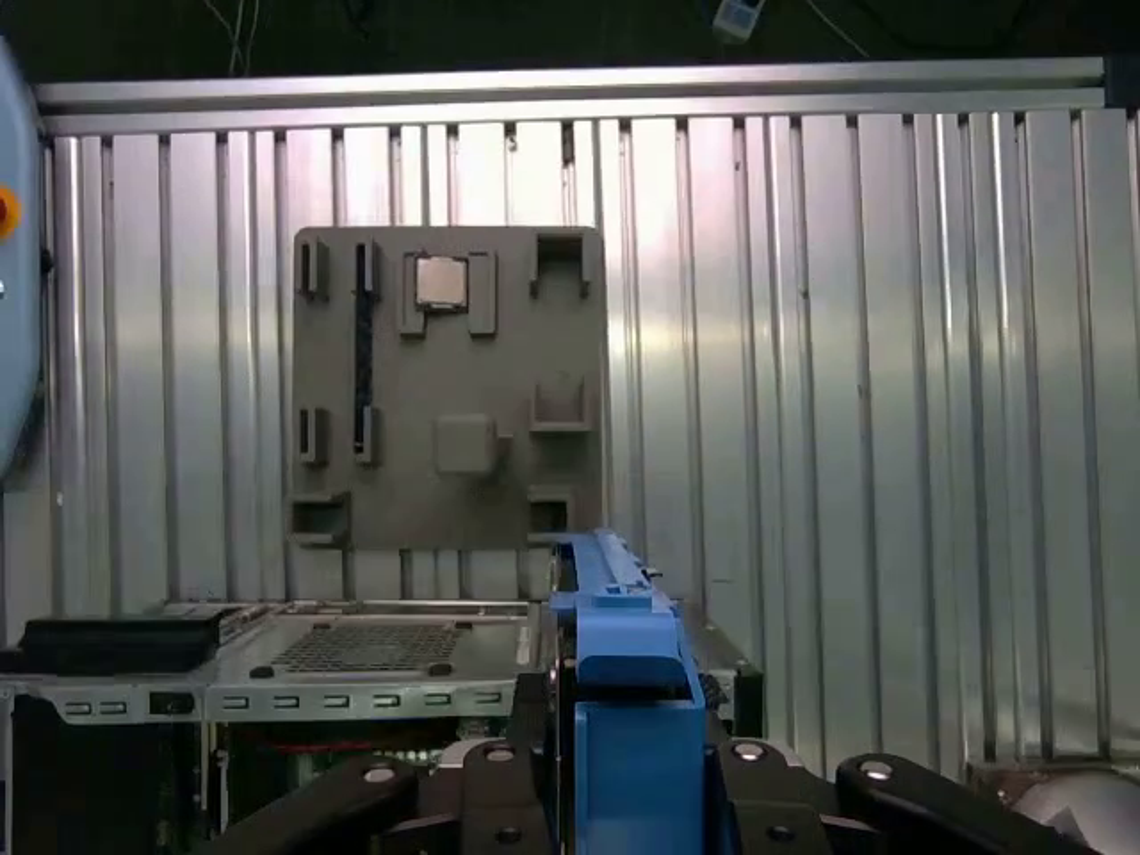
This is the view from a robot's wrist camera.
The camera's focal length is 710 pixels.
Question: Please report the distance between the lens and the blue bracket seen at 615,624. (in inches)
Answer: 4.8 inches

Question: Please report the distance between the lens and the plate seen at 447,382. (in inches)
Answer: 18.8 inches

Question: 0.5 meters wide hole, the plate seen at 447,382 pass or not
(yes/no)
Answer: yes

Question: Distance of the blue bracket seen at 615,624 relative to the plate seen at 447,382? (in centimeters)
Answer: 37.2 centimeters

